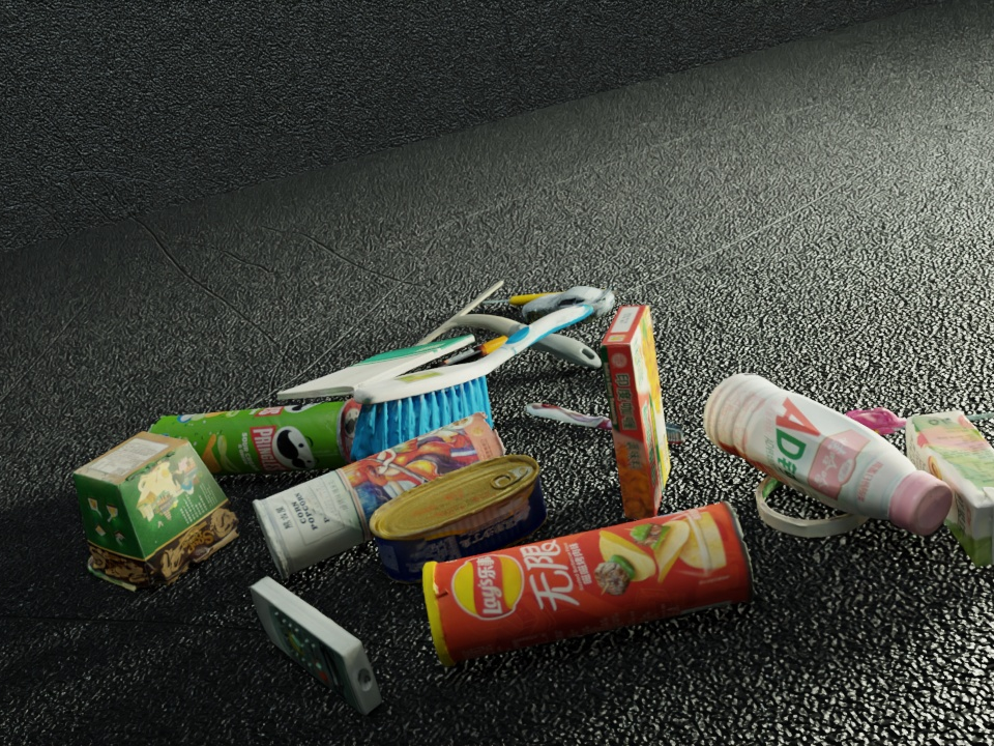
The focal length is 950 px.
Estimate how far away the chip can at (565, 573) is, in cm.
64.9
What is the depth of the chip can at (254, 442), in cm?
98.6
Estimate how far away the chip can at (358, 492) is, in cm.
82.9
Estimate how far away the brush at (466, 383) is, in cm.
96.1
